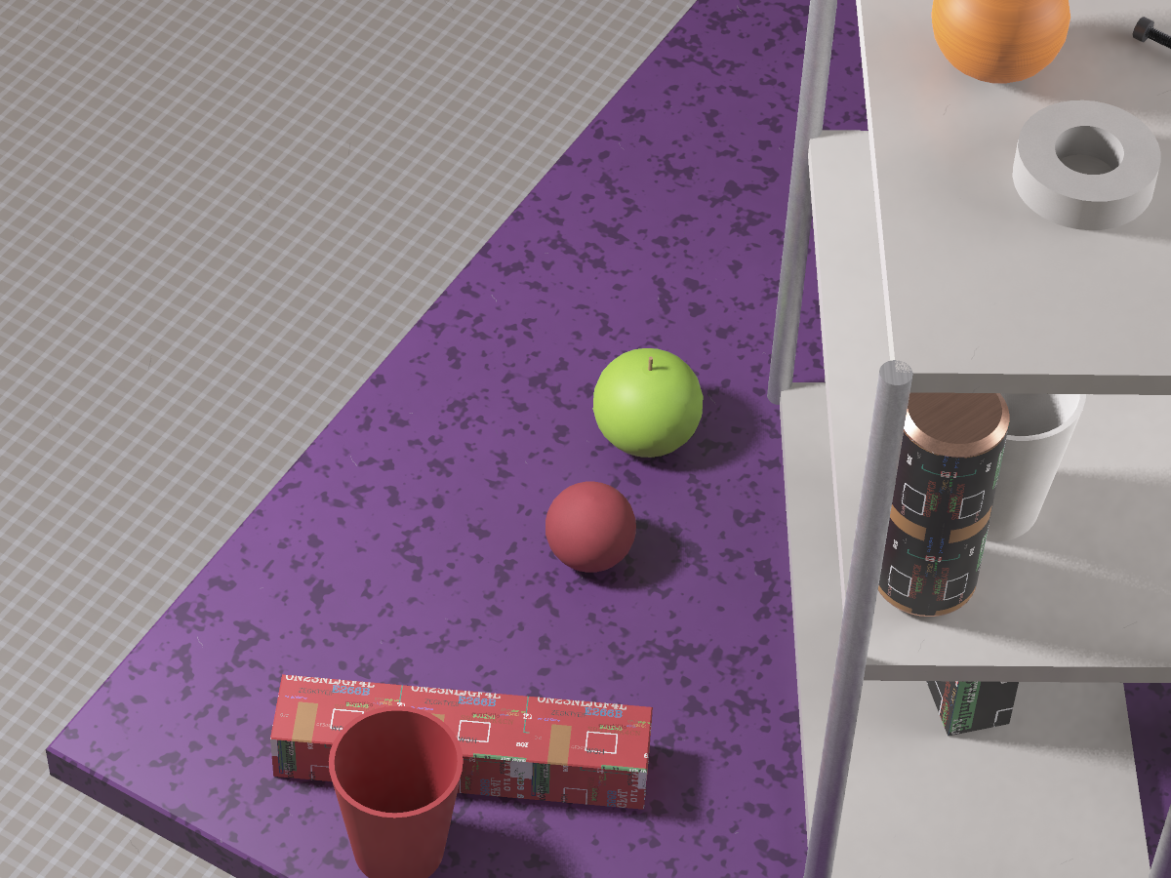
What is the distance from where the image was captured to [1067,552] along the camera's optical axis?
5.302 feet

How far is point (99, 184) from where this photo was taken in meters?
3.116

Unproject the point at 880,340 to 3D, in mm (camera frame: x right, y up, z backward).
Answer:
(159, 53, -1706)

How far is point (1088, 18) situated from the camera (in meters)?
1.550

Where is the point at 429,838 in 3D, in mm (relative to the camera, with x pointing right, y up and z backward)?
(-84, -216, -1711)

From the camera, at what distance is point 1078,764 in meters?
1.798

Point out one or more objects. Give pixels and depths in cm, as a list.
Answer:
- can (943,499): 151.1 cm

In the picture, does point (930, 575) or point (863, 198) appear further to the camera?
point (863, 198)

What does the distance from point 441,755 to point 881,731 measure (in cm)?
26.1

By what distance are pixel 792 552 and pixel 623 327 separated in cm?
21.5

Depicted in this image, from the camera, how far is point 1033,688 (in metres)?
1.831

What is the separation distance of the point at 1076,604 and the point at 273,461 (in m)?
1.408

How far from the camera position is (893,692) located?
1.827 meters

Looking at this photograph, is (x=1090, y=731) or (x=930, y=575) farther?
(x=1090, y=731)

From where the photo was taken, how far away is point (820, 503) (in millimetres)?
1915

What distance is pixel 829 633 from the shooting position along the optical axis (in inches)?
72.94

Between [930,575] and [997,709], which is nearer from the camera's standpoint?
[930,575]

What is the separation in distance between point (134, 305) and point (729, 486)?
1.204 metres
